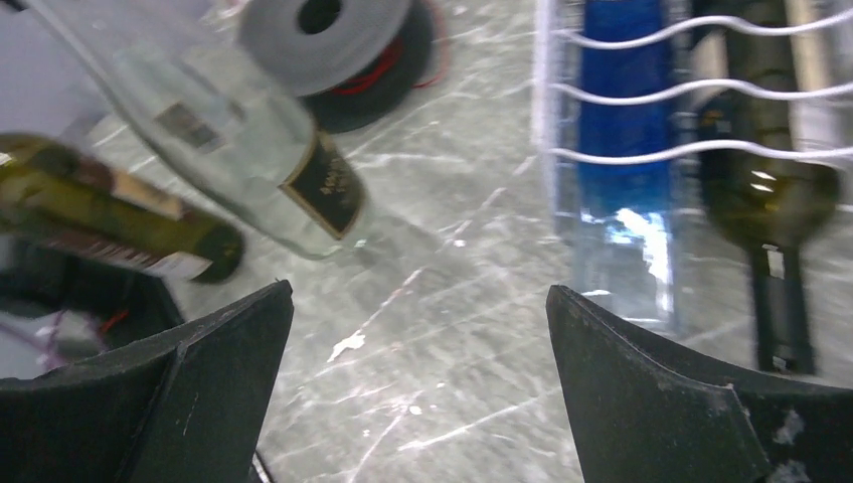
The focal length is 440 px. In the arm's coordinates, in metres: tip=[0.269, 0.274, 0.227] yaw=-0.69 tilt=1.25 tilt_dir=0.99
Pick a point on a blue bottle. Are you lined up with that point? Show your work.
Blue bottle: pixel (623, 252)
Where the gripper would land if it went straight down: (515, 355)
Gap right in the picture ≈ 0.081 m
Gap up in the picture ≈ 0.054 m
Picture right, in the arm's axes = (cos(yaw), sin(yaw)) = (cos(-0.69), sin(-0.69)) = (0.771, -0.637)
Picture up, in the arm's axes = (-sin(yaw), cos(yaw)) = (0.637, 0.771)
Move = gap right * picture right + gap up * picture up = 0.081 * (0.771, -0.637) + 0.054 * (0.637, 0.771) = (0.097, -0.010) m
New position = tip + move = (0.269, 0.274) + (0.097, -0.010) = (0.366, 0.264) m
Length of the move = sqrt(0.097^2 + (-0.010)^2) = 0.098 m
Lined up (within 0.02 m)? 0.098 >= 0.02, so no
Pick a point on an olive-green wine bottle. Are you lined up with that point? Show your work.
Olive-green wine bottle: pixel (78, 206)
Where the gripper would land if it went straight down: (515, 355)
Gap right in the picture ≈ -0.276 m
Gap up in the picture ≈ 0.095 m
Picture right, in the arm's axes = (cos(yaw), sin(yaw)) = (cos(-0.69), sin(-0.69)) = (0.771, -0.637)
Picture up, in the arm's axes = (-sin(yaw), cos(yaw)) = (0.637, 0.771)
Move = gap right * picture right + gap up * picture up = -0.276 * (0.771, -0.637) + 0.095 * (0.637, 0.771) = (-0.152, 0.249) m
New position = tip + move = (0.269, 0.274) + (-0.152, 0.249) = (0.117, 0.523) m
Length of the move = sqrt((-0.152)^2 + 0.249^2) = 0.292 m
Lined up (within 0.02 m)? 0.292 >= 0.02, so no
